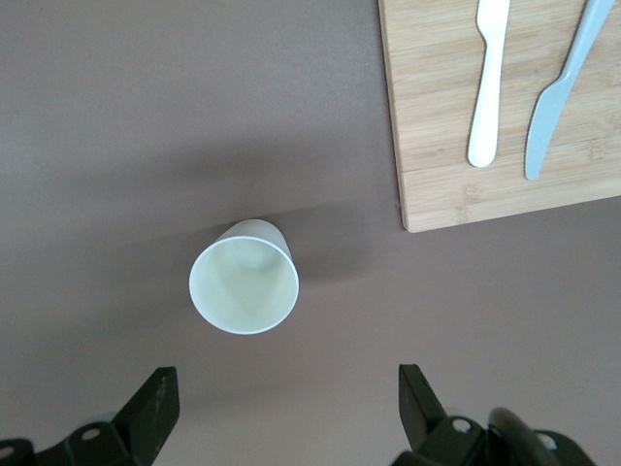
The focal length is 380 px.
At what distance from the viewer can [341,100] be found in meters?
0.307

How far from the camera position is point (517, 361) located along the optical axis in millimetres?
392

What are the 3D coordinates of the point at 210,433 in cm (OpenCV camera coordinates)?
(-10.9, 21.2, 39.6)

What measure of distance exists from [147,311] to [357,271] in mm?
202

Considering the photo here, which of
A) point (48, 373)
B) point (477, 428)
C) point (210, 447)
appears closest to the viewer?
point (477, 428)

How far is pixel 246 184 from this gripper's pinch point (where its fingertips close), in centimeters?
19.5

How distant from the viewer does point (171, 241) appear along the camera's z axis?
334 mm

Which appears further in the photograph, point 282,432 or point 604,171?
point 282,432

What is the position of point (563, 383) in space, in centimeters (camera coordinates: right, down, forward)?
(27.2, 16.2, 40.4)

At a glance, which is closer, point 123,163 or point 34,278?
point 123,163

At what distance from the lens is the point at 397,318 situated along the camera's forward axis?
0.369 meters

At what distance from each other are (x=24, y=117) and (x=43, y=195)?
63 mm

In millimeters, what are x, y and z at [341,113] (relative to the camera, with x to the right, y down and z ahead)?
(23, -100, 310)

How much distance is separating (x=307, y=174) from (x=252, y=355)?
18.7 cm

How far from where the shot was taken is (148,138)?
0.307 meters

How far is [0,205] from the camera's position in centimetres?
31.5

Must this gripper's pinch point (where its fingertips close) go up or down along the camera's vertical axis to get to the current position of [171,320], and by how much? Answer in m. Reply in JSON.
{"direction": "down", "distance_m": 0.022}

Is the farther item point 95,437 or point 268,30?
point 268,30

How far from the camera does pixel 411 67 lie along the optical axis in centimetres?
28.7

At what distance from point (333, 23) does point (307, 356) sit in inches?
11.80

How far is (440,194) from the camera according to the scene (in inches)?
12.54

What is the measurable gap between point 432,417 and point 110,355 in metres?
0.348

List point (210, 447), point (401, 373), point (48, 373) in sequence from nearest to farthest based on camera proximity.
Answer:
point (401, 373), point (48, 373), point (210, 447)

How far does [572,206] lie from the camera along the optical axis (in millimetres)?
344

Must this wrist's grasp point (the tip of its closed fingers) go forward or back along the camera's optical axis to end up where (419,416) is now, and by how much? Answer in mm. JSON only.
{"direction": "back", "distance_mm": 46}

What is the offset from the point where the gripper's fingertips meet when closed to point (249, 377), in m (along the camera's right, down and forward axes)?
(-0.053, 0.085, 0.215)

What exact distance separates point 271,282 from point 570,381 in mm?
347
